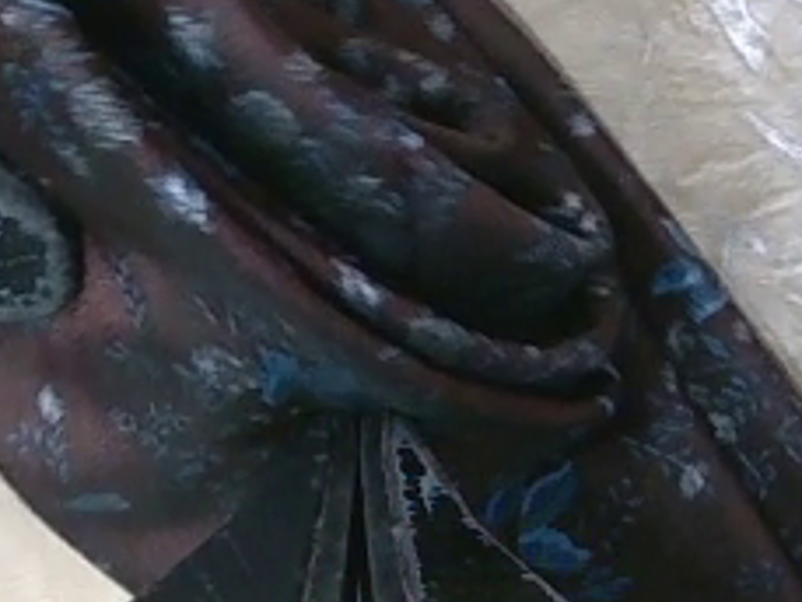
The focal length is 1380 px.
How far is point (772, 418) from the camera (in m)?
0.146
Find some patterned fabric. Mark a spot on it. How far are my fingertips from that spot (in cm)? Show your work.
Where the fingertips would meet: pixel (354, 436), depth ≈ 14.9 cm
Patterned fabric: pixel (344, 197), depth ≈ 12.1 cm
Ahead = object depth - fingertip depth = 12.1 - 14.9 = -2.8 cm
Right of the fingertips ≈ -0.1 cm
Down from the fingertips ≈ -2.4 cm
Distance = √(ahead² + right² + down²) = √((-2.8)² + (-0.1)² + (-2.4)²) = 3.7 cm
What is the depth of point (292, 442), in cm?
12.5
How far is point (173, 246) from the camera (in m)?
0.121
